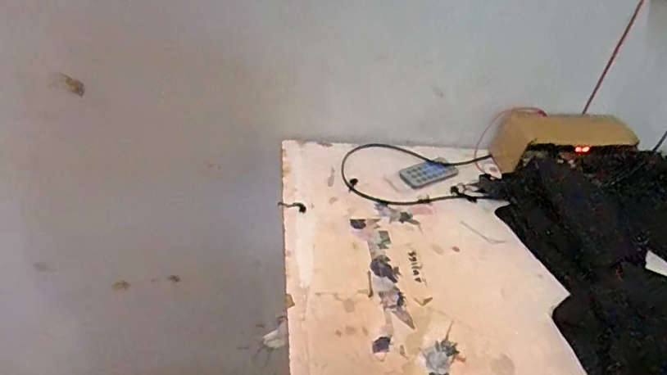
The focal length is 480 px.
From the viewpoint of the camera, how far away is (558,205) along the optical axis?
0.61 meters

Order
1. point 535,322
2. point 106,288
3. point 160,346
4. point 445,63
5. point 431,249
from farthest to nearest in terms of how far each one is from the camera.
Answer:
point 160,346
point 106,288
point 445,63
point 431,249
point 535,322

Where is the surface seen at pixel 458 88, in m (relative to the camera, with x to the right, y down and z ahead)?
(0.172, -0.136, 0.662)

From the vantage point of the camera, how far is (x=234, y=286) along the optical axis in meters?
0.96

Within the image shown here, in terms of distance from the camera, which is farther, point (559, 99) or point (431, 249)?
point (559, 99)

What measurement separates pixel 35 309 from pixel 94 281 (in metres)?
0.13

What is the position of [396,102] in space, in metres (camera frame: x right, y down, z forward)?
(0.087, -0.117, 0.665)

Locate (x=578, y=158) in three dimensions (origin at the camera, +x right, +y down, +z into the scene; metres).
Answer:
(0.339, -0.040, 0.664)

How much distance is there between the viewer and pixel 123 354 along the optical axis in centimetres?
98.9

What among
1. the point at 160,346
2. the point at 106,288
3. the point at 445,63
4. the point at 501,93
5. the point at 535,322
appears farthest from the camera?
the point at 160,346

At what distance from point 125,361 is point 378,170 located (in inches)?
28.12

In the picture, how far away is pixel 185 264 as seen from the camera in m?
0.88

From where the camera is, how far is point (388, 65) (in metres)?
0.61

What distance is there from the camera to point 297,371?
0.44m

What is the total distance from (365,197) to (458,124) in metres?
0.20

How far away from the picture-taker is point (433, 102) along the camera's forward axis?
0.67 metres

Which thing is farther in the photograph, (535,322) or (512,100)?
(512,100)

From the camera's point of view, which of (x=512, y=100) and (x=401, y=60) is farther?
(x=512, y=100)

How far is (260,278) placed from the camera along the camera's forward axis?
0.97m

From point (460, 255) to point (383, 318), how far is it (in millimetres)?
131

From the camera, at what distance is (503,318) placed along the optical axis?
0.50 m

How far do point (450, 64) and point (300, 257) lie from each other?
320mm

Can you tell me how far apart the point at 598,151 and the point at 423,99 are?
0.25 m
